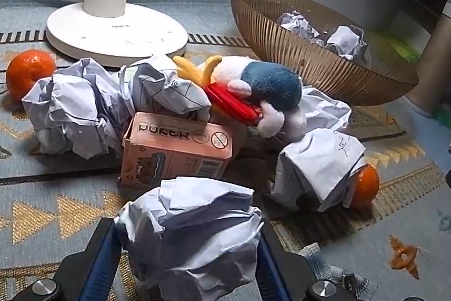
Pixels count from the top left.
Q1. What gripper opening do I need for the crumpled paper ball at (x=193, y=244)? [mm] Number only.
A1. 48

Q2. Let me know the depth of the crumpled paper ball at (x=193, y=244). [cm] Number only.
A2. 10

